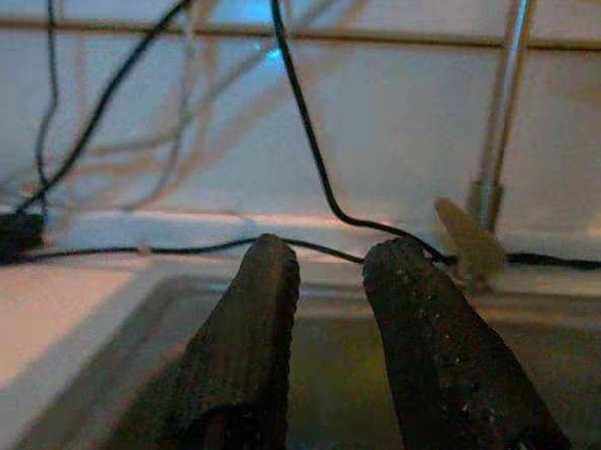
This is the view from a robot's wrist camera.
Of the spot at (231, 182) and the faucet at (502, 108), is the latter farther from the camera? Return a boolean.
false
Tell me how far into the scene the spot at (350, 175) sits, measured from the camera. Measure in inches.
14.1 in
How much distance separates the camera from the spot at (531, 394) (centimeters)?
5.8 cm
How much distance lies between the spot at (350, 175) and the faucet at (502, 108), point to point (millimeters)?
130 mm
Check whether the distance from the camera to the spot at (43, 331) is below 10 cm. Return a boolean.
false
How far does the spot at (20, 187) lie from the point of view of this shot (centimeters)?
37.7 cm
